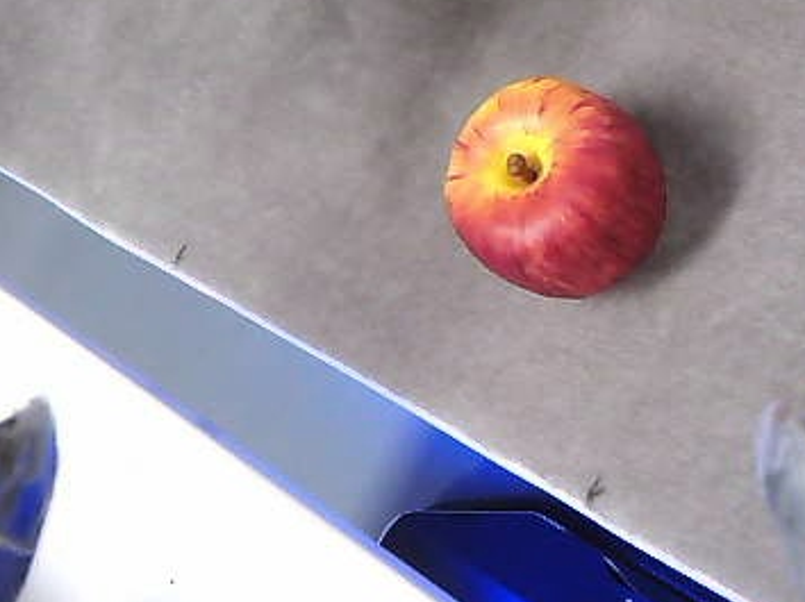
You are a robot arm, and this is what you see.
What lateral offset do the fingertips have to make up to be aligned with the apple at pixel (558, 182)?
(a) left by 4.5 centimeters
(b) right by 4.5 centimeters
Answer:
(b) right by 4.5 centimeters
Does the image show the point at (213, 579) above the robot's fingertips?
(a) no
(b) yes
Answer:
(a) no
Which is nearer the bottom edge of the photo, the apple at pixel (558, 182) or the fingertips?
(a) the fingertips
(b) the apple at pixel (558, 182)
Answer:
(a) the fingertips
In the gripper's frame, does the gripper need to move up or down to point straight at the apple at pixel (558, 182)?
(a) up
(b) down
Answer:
(b) down
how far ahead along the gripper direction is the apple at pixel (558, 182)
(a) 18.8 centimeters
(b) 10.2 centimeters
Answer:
(a) 18.8 centimeters
